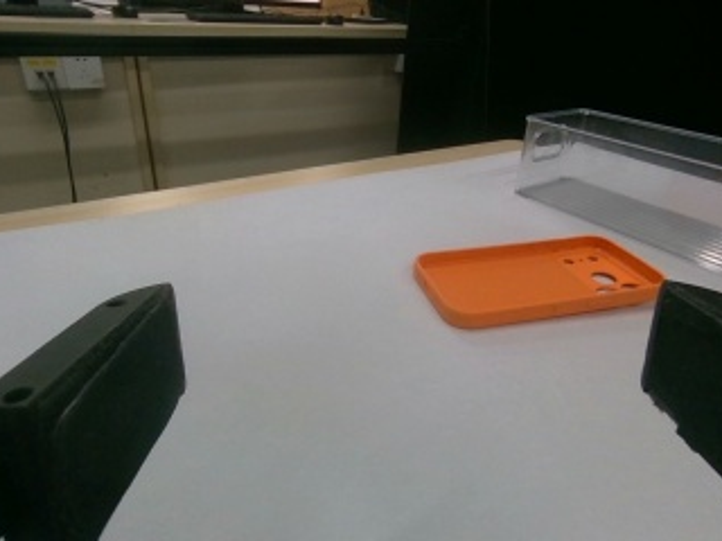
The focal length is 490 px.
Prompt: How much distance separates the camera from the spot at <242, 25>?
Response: 1061 mm

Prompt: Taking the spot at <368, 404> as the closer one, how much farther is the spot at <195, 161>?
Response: 1295 mm

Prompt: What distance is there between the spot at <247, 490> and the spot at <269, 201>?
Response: 282 mm

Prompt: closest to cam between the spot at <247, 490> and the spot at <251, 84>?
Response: the spot at <247, 490>

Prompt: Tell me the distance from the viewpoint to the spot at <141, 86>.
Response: 1337 mm

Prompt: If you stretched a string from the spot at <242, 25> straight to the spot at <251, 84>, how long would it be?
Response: 465 mm

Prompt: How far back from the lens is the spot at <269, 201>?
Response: 422 mm

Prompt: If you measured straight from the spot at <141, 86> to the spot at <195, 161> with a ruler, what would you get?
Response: 259 mm

